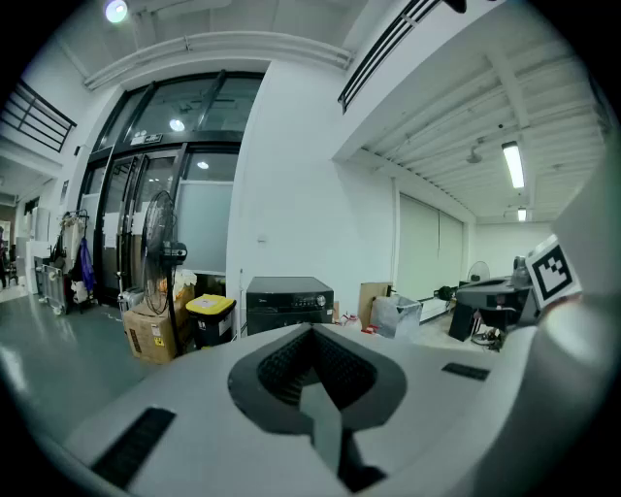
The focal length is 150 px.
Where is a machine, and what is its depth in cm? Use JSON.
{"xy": [288, 302], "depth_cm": 90.1}
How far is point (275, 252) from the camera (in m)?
1.623
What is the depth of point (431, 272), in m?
2.700
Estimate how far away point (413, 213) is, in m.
2.465
